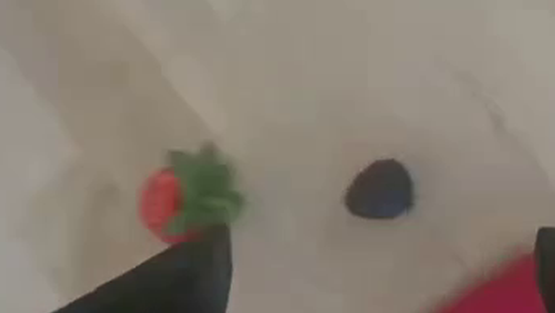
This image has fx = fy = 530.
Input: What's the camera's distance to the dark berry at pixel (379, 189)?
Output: approx. 19.8 cm
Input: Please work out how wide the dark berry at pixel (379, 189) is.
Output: approx. 2.5 cm
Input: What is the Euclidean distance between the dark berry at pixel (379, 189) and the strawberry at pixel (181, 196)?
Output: approx. 7.2 cm
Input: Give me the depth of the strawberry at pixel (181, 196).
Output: approx. 18.7 cm
